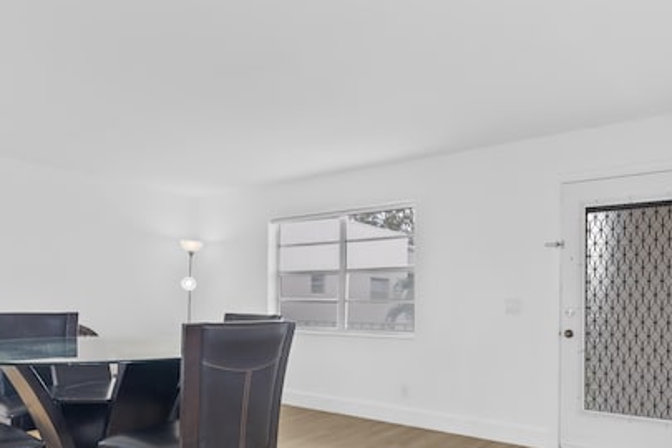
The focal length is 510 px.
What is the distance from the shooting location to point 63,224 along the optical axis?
17.7ft

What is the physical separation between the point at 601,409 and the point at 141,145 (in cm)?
428

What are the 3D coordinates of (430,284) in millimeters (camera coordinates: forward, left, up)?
(4655, -874, -565)

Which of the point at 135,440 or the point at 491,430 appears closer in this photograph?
the point at 135,440

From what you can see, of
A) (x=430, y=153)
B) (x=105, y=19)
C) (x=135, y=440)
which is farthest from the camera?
(x=430, y=153)

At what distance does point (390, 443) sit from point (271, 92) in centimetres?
280

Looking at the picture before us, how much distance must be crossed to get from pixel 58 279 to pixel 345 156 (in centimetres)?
316

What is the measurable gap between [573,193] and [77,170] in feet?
15.6

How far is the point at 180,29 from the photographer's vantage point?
8.62 ft

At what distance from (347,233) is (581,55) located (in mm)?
3114

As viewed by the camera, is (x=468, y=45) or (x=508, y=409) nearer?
(x=468, y=45)

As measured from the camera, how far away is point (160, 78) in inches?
127

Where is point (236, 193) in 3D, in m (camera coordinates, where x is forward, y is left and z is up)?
(6.42, 1.21, 0.35)

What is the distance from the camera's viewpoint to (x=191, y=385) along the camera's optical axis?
1644 mm

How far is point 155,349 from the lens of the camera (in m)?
2.17

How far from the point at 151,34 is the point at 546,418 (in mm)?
3707

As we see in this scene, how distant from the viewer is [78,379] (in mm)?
2840

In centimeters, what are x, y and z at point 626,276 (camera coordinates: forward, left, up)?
(366, -213, -39)

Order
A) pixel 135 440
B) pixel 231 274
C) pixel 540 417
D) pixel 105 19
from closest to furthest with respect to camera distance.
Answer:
pixel 135 440
pixel 105 19
pixel 540 417
pixel 231 274

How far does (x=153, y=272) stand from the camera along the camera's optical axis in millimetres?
6211

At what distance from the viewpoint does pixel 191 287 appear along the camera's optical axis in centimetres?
635

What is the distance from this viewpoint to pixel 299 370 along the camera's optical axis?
18.1 ft
